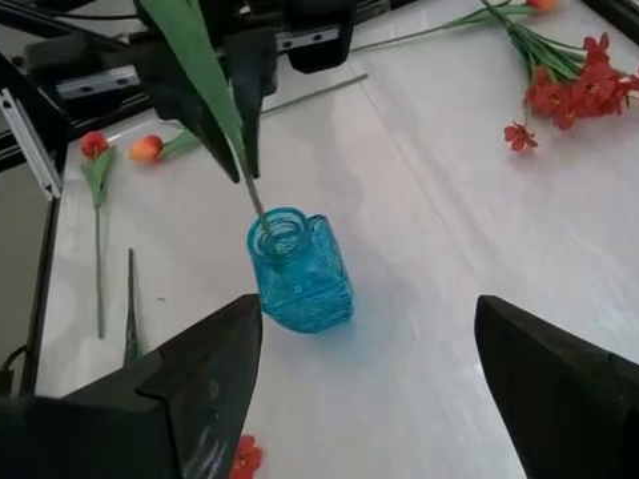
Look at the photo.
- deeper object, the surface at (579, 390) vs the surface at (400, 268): the surface at (400, 268)
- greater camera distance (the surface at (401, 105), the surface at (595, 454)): the surface at (401, 105)
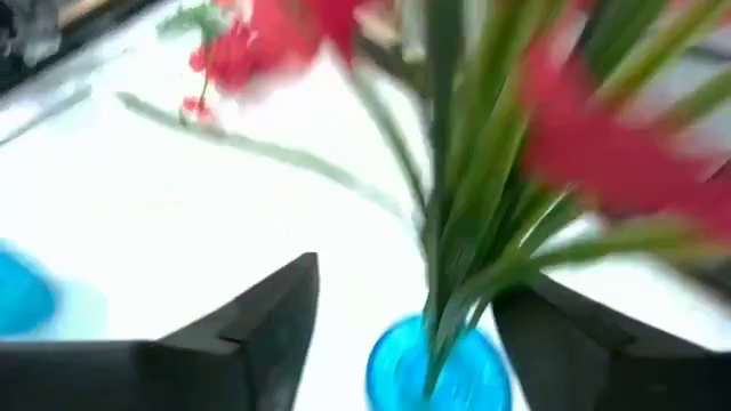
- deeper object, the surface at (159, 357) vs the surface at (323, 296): the surface at (323, 296)
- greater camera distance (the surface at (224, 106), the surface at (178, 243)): the surface at (224, 106)
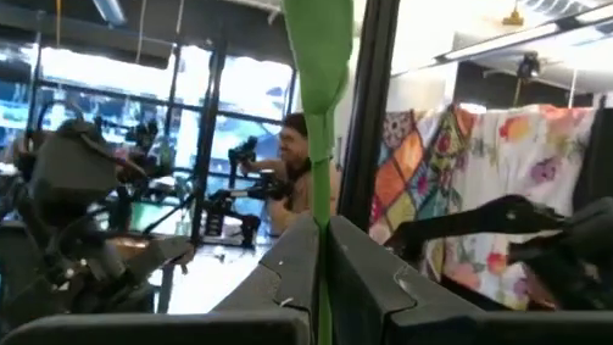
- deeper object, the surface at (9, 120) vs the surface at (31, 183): the surface at (9, 120)
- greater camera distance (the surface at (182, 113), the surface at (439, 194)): the surface at (182, 113)
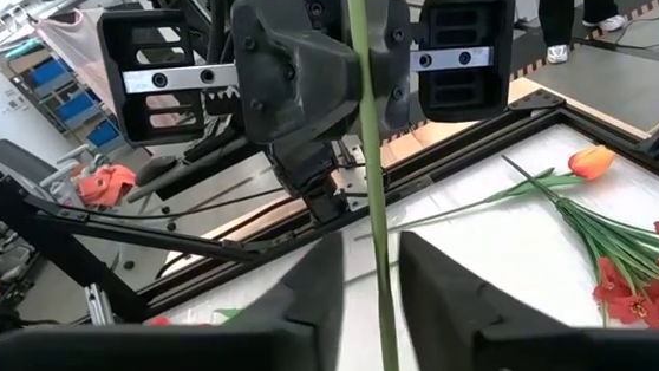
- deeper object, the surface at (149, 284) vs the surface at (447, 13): the surface at (149, 284)
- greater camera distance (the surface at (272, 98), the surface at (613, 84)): the surface at (613, 84)
